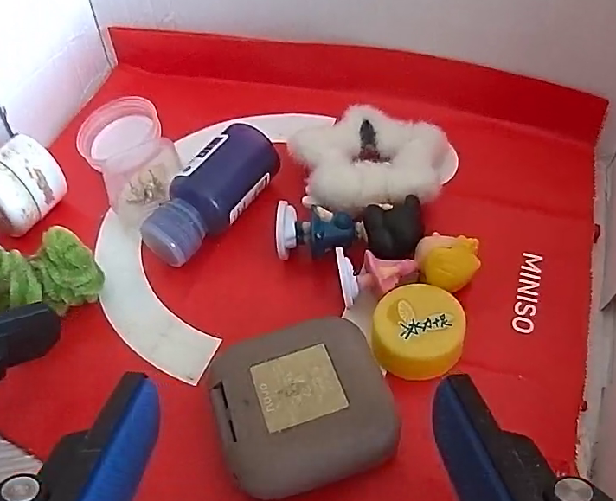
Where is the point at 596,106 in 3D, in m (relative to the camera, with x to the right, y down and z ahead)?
(0.123, -0.060, 0.197)

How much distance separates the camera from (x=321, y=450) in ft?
0.419

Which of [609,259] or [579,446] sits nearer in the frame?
[579,446]

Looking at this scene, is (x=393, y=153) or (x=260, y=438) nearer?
(x=260, y=438)

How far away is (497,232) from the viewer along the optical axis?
19.2cm

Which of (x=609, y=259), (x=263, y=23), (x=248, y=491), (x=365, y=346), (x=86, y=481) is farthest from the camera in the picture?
(x=263, y=23)

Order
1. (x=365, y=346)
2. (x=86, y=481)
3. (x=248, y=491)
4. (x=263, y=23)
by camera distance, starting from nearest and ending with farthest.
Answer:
1. (x=86, y=481)
2. (x=248, y=491)
3. (x=365, y=346)
4. (x=263, y=23)

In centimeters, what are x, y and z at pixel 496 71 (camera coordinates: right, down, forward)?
(8.0, -7.6, 20.8)

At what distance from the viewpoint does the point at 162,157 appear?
229mm

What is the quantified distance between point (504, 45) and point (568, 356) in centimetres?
12.6

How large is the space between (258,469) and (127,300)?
0.284 feet

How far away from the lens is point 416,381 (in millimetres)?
158

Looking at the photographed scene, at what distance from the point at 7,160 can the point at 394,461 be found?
0.582 ft

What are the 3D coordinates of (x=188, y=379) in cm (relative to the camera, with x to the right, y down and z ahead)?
(-3.8, 4.1, 16.4)

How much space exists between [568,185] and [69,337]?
203mm

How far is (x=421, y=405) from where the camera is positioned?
0.152 m

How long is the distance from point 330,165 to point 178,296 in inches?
2.95

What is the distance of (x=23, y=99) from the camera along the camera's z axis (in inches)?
8.89

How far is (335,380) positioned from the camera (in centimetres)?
14.0

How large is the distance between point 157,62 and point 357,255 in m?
0.164

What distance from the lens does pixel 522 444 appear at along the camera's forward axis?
86mm

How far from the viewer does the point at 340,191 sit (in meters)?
0.192

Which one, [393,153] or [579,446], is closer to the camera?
[579,446]
